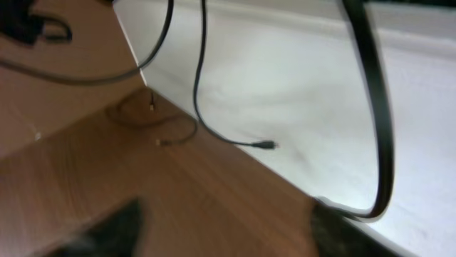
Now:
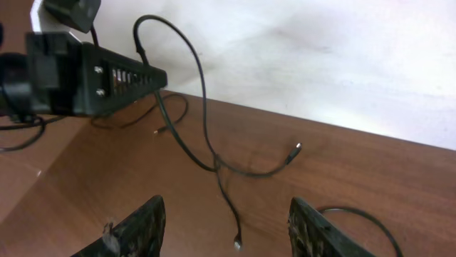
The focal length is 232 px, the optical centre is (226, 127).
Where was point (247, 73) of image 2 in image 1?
[258, 127]
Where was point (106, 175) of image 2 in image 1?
[97, 163]
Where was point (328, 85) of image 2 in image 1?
[321, 165]
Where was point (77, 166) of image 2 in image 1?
[75, 144]
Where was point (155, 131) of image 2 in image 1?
[158, 143]
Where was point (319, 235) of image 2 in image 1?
on the gripper
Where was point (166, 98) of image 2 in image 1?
[179, 117]
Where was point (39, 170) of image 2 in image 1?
[39, 133]
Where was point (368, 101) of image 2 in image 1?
[351, 193]
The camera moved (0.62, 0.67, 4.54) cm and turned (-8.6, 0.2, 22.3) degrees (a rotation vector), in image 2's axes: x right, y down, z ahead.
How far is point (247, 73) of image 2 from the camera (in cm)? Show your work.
Same point in image 1: (258, 127)
Lens distortion: small
Without the rotation = (258, 127) rotated by (8.6, -0.2, -22.3) degrees = (248, 81)
Disparity in y = 81 - 73 = 8 px, too small to triangulate
Estimated depth ≈ 48.6 cm
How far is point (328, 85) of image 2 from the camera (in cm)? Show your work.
Same point in image 1: (321, 165)
Lens distortion: small
Without the rotation = (321, 165) rotated by (8.6, -0.2, -22.3) degrees = (321, 92)
Disparity in x = 321 - 328 = -7 px, too small to triangulate
Estimated depth ≈ 40.0 cm
